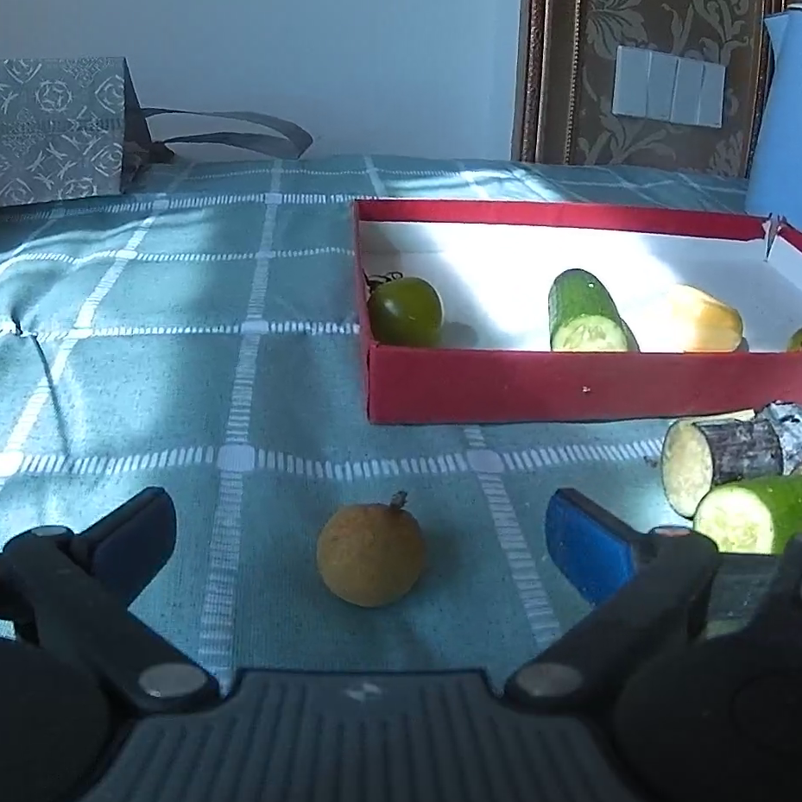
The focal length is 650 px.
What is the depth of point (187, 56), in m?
0.707
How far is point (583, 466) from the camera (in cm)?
22.4
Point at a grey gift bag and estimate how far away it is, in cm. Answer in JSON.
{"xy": [5, 131], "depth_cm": 46.2}
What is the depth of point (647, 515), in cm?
20.1
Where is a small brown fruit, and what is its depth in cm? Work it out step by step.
Location: (370, 548)
Endpoints: (318, 568), (423, 540)
Apparent size = √((423 - 318)² + (568 - 540)²) = 109 px
Physical size ≈ 2.9 cm
Distance from the camera = focal length × physical size / apparent size = 650 × 2.9 / 109 = 17.3 cm
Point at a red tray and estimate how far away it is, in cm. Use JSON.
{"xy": [490, 256], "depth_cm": 38.9}
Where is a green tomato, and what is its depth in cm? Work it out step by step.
Location: (404, 307)
Endpoints: (368, 311), (442, 311)
Apparent size = 442 - 368 = 74 px
Physical size ≈ 3.2 cm
Distance from the camera = focal length × physical size / apparent size = 650 × 3.2 / 74 = 28.1 cm
